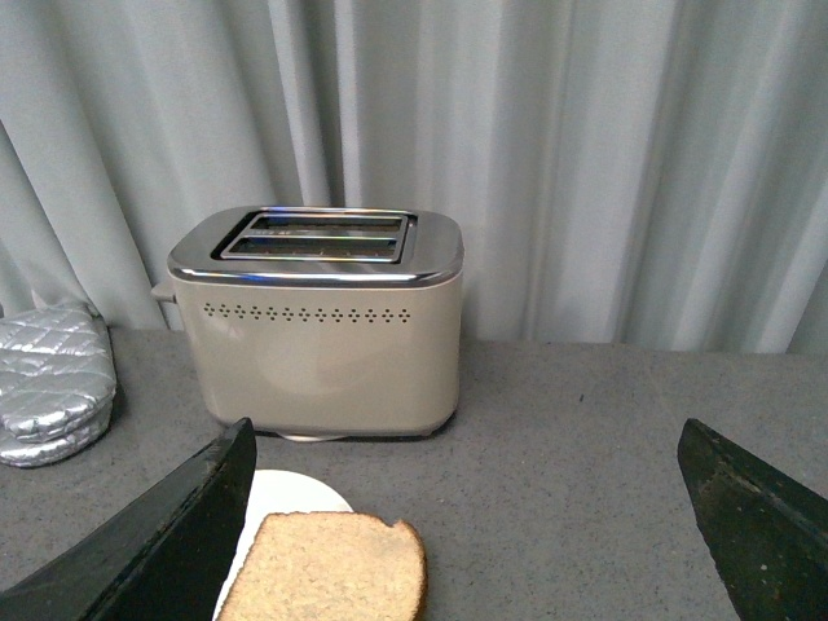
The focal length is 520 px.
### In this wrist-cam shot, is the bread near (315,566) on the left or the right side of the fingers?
Left.

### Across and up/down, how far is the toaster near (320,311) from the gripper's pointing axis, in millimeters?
Left by 84 mm and down by 132 mm.

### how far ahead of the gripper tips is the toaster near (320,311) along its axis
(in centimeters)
Around 28.2 cm.

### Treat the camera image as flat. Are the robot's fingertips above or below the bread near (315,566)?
Above.

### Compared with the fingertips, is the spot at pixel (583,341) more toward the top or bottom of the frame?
Top.

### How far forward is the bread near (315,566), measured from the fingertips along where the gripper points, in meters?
Around 0.145 m.

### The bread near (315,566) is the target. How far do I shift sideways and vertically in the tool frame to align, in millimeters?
Left by 77 mm and down by 258 mm.

